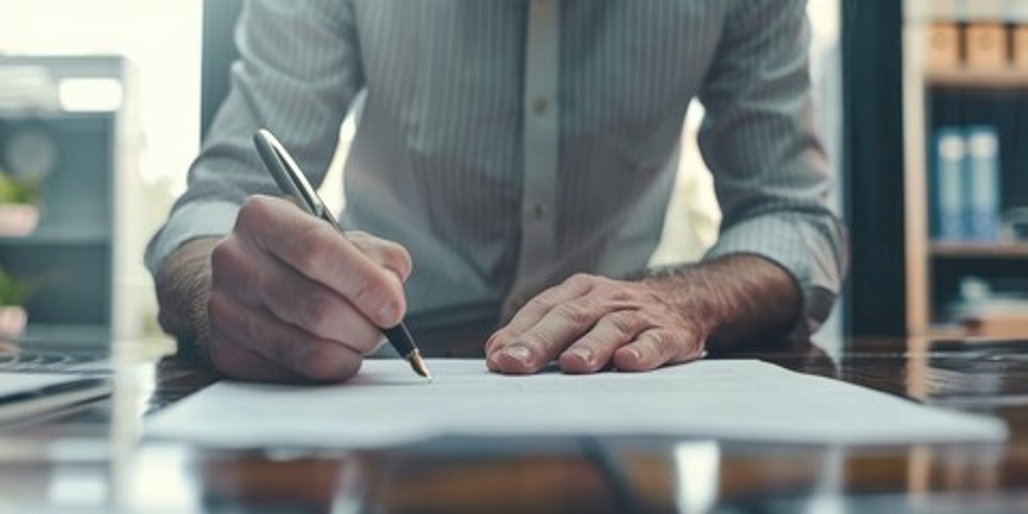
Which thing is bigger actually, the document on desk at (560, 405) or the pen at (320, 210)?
the document on desk
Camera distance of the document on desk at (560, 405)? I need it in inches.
24.9 inches
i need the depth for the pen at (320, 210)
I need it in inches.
29.9 inches
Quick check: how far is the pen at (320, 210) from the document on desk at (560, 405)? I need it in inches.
7.3 inches
